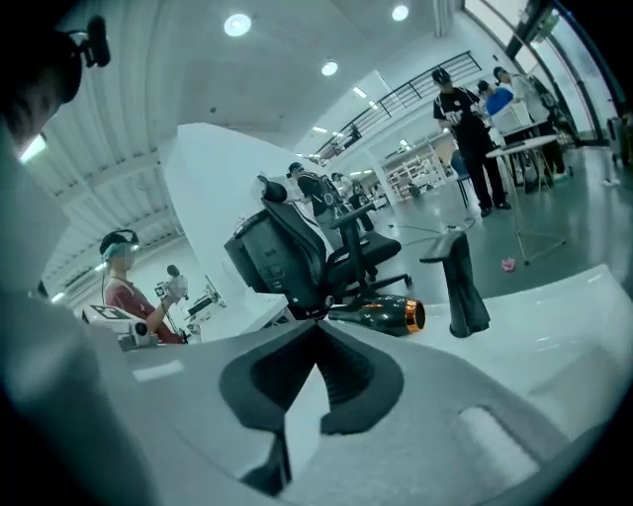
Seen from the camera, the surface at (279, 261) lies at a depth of 1.2 metres.
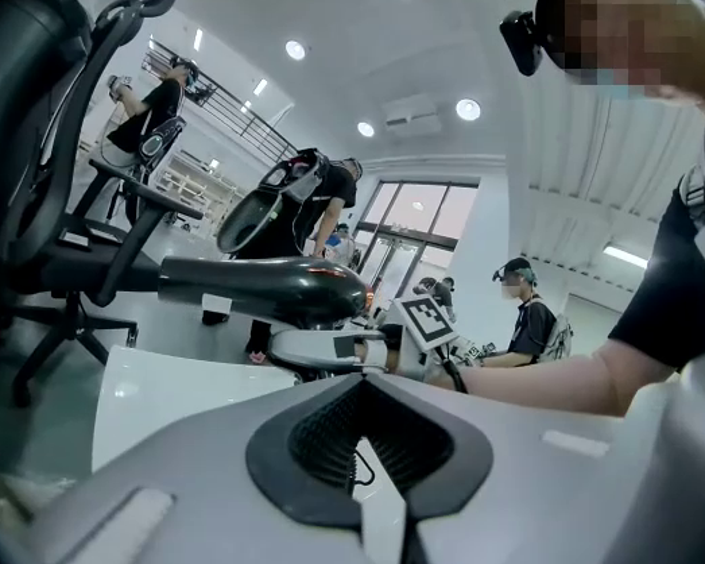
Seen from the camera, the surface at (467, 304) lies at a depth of 3.5 metres.
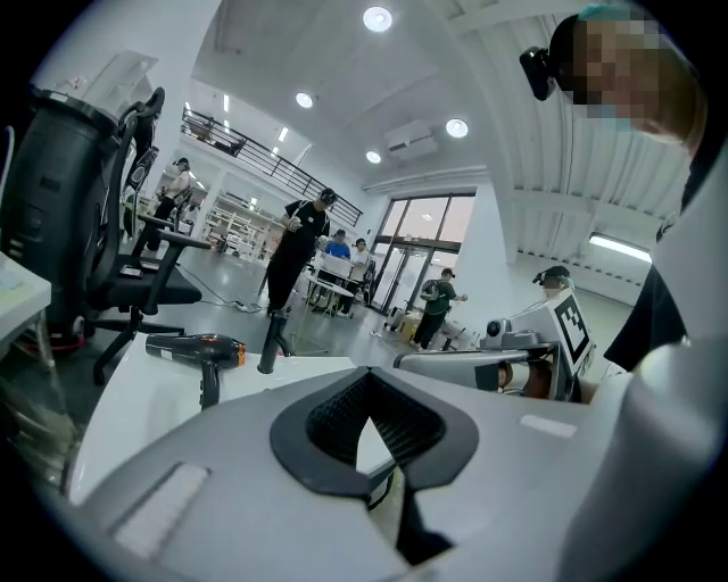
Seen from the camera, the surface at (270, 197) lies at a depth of 4.6 metres.
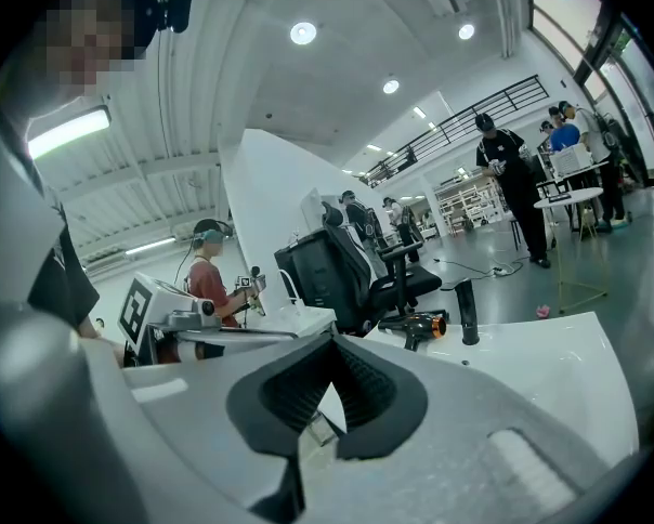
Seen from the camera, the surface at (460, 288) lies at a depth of 0.3 metres.
